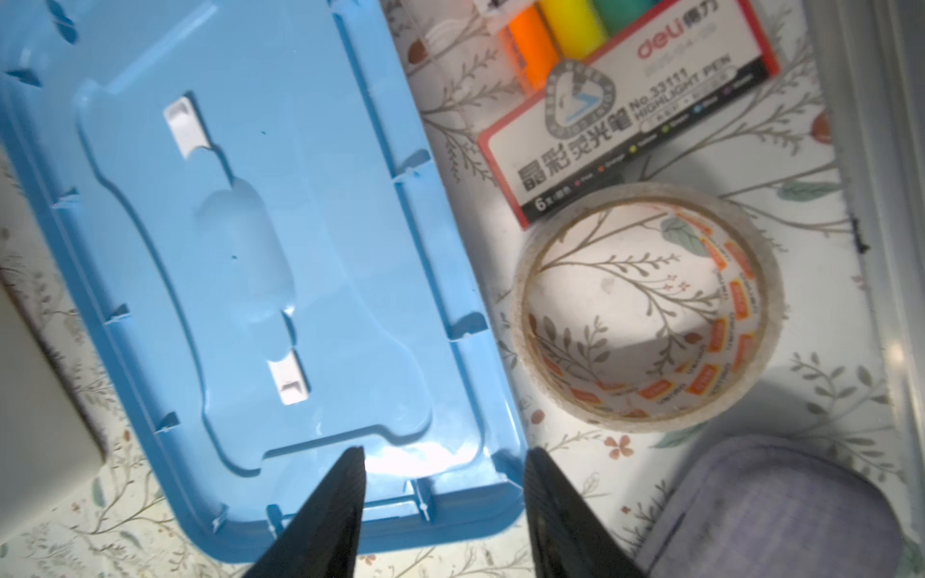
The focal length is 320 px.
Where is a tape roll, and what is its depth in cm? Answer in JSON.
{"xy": [647, 316], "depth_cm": 14.0}
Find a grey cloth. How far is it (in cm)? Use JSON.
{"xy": [769, 512], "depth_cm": 11.2}
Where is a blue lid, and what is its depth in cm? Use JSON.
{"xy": [265, 263], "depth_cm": 17.8}
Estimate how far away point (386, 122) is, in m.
0.151
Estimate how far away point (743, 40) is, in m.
0.105
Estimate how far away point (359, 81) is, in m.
0.148
